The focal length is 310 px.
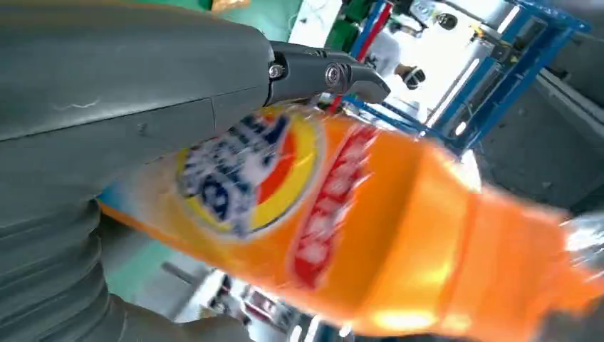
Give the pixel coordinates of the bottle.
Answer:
[298,214]

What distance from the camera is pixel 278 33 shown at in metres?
0.822
